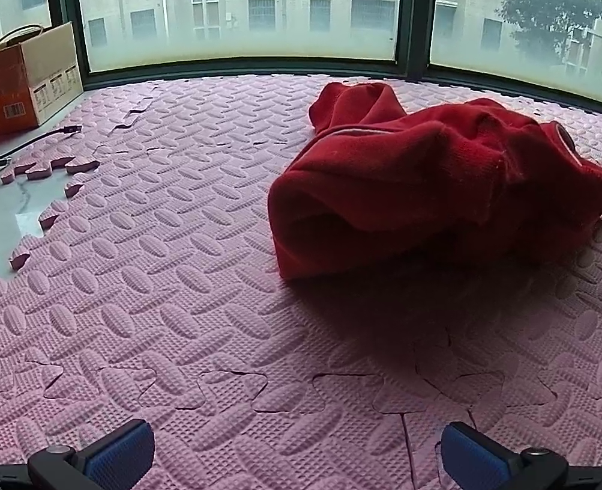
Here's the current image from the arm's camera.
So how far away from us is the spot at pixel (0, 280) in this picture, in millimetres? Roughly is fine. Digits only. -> 276
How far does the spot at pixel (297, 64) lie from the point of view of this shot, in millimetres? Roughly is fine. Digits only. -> 731
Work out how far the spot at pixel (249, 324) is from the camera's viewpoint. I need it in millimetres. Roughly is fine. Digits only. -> 238
